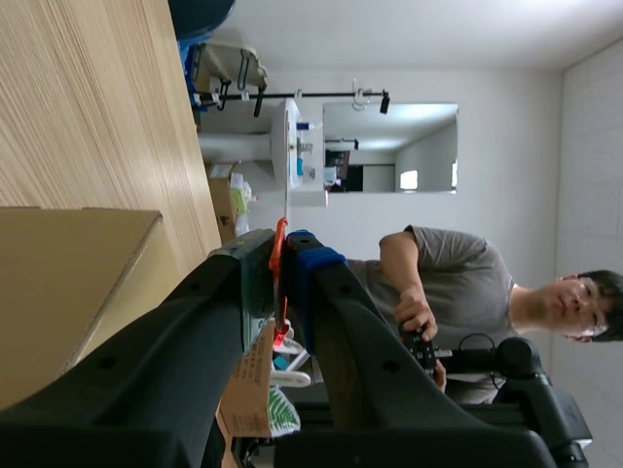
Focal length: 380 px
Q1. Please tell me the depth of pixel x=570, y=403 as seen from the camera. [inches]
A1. About 33.2 in.

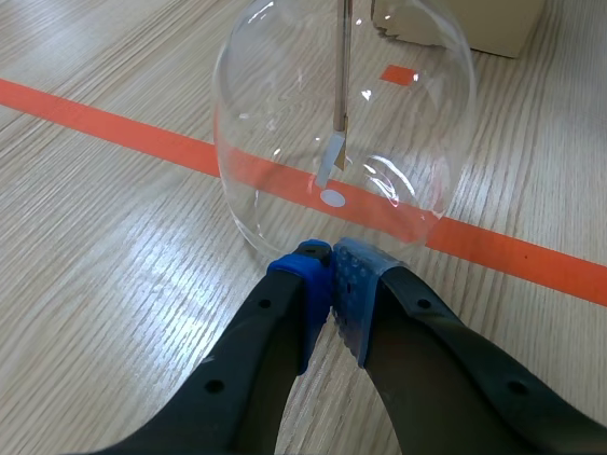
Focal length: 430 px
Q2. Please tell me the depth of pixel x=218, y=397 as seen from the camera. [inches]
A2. About 3.0 in.

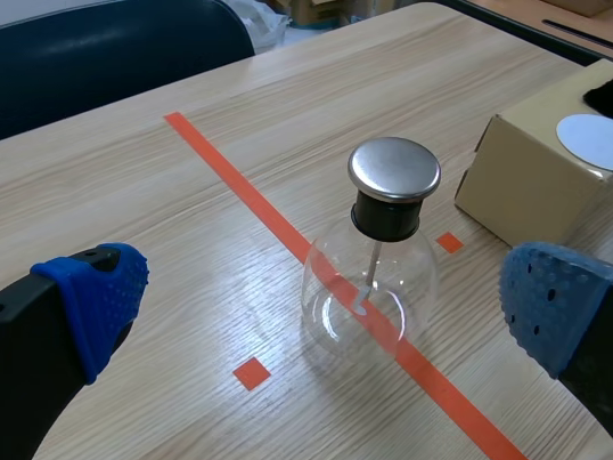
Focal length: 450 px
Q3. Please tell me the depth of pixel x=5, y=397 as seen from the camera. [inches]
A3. About 2.7 in.

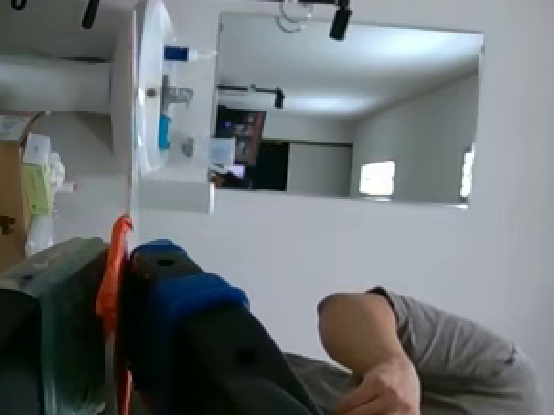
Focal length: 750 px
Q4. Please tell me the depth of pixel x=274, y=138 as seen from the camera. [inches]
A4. About 108.8 in.

